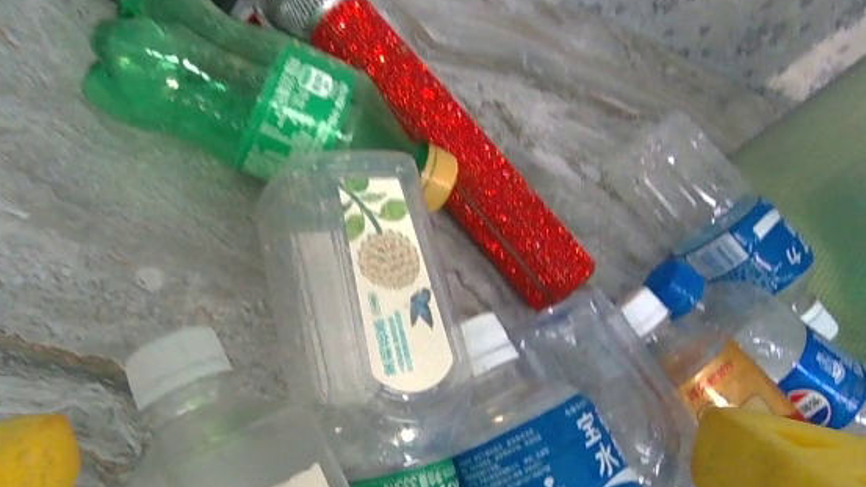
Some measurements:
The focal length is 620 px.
- After trading the spots of the blue-labelled bottle seen at (553, 467) and the pale-labelled bottle seen at (365, 293), which way would the pale-labelled bottle seen at (365, 293) have moved in the picture, right or left?
- right
- If a detector's box for the pale-labelled bottle seen at (365, 293) landed squarely on the blue-labelled bottle seen at (553, 467), is the box displaced to the left or right of where it belongs?
- right
- If this photo were placed immediately to the right of another photo, would the white-capped bottle seen at (241, 481) be closer to the join than to this photo's outer edge?
- yes
- Scanning this photo from bottom to top, which of the blue-labelled bottle seen at (553, 467) or the green bottle seen at (216, 91) do you reach last?
- the green bottle
- Suppose the arm on whichever side of the frame is closer handles the green bottle seen at (216, 91). Is that the right-side arm?
- no
